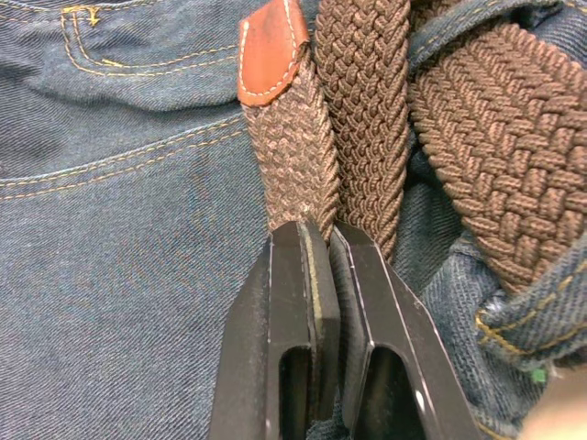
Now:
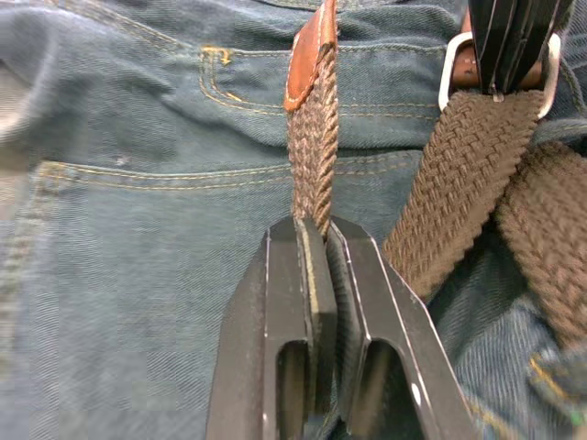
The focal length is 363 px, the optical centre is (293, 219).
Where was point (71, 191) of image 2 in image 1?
out of view
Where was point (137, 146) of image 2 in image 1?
[7, 146]
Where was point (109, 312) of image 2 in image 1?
[8, 352]
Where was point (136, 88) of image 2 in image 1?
out of view
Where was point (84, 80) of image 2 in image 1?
out of view
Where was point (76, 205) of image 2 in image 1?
out of view
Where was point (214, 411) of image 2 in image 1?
on the gripper
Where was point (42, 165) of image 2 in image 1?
out of view
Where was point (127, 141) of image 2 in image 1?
out of view
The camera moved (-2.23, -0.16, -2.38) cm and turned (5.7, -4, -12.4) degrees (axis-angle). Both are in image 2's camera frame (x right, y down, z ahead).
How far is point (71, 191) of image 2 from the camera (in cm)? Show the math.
In image 1: out of view, so can't triangulate
Estimated depth ≈ 18.2 cm
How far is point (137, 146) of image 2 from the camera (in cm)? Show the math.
In image 1: (7, 146)
Lens distortion: small
With the camera's turn undone = (7, 146) rotated by (-5.7, 4, 12.4) degrees = (68, 133)
Parallax in x = 68 - 137 = -69 px
Pixels from centre = 68 - 293 = -225 px
Depth = (focal length × move right - pixels from centre × move ahead) / parallax = (363 × (-2.23) - (-225) × (-2.38)) / (-69) = (-809.49 - 535.5) / (-69) = -1344.99 / (-69) = 19.5 cm
